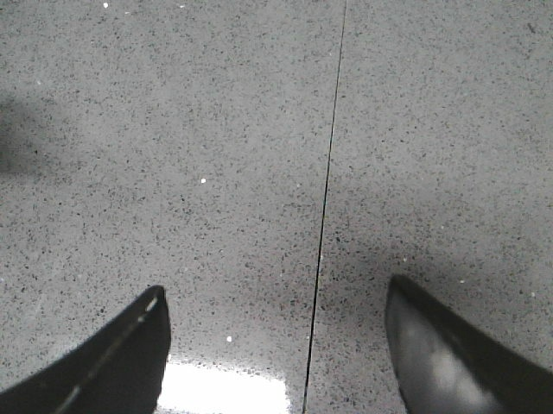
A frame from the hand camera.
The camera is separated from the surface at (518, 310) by 325 mm.
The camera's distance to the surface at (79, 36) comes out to 407 mm.
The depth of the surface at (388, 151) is 364 mm.
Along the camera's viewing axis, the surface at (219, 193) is 360 mm out.
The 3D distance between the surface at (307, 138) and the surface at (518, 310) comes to 213 mm.
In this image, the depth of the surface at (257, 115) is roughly 378 mm.
